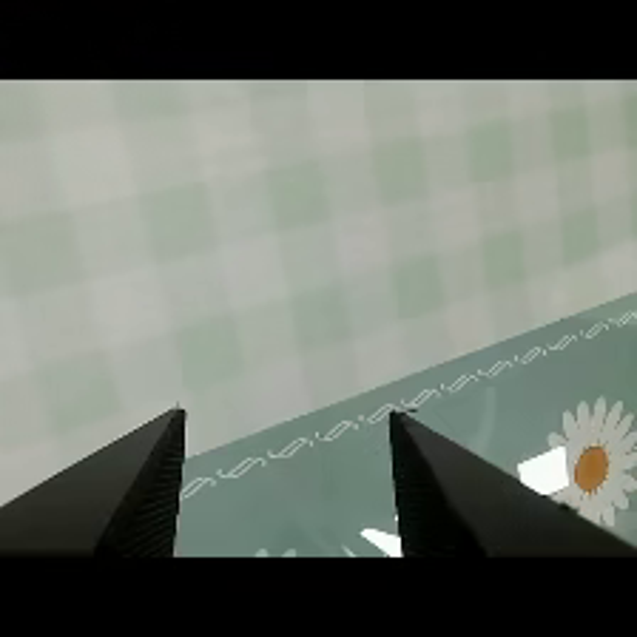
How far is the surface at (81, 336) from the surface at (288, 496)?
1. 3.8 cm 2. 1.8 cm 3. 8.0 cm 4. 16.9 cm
4.
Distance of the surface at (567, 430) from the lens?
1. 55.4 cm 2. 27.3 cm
1.
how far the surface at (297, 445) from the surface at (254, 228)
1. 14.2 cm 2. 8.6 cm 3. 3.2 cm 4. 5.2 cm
1.
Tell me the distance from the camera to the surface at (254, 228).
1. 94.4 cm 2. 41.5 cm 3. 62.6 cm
2.
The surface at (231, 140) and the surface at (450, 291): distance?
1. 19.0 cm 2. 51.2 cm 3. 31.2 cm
1.
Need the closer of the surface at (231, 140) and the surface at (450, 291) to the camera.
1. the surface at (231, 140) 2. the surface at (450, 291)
1.
